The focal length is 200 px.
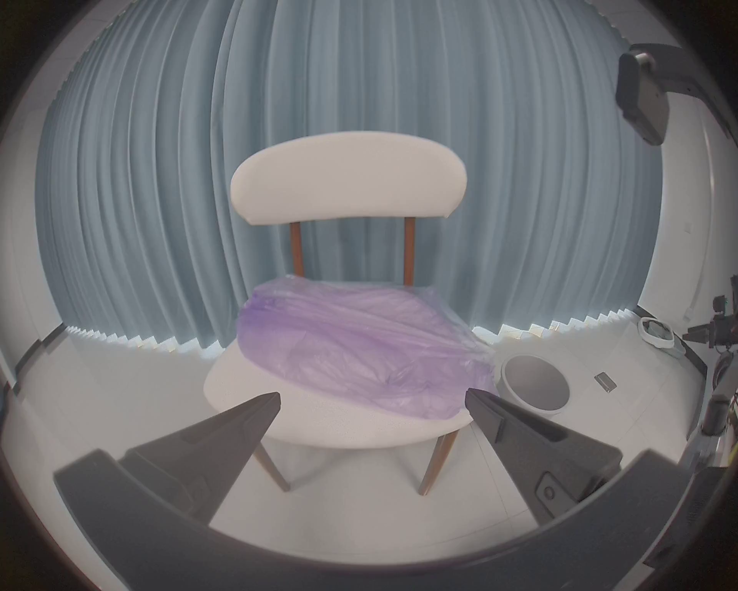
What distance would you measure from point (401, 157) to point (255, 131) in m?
0.60

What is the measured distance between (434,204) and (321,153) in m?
0.25

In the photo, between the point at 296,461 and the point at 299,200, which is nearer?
the point at 299,200

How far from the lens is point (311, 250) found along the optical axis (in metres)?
0.67

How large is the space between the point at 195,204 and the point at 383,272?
787mm

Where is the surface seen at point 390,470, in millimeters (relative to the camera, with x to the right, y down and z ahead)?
(61, 493, 452)

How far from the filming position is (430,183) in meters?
0.35

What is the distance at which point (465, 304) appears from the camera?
2.769ft

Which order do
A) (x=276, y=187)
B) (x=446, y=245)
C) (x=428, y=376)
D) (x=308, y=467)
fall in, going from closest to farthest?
(x=428, y=376) < (x=276, y=187) < (x=308, y=467) < (x=446, y=245)

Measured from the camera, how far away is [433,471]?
0.28m

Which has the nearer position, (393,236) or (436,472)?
(436,472)

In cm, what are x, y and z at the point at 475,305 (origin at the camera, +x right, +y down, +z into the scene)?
(46.8, 4.0, 81.1)

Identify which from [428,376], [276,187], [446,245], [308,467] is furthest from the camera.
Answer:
[446,245]

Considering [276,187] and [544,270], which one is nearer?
[276,187]

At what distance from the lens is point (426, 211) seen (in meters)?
0.39

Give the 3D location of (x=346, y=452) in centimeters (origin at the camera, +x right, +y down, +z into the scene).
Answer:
(-6.7, 47.1, 50.6)

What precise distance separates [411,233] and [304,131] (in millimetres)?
523

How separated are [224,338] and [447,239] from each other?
1.12 m

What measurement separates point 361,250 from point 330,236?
0.13 metres

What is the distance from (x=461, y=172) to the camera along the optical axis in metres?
0.33

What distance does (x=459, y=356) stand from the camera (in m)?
0.26

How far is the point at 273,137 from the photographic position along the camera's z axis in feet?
1.64

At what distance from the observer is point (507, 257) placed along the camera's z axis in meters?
0.78
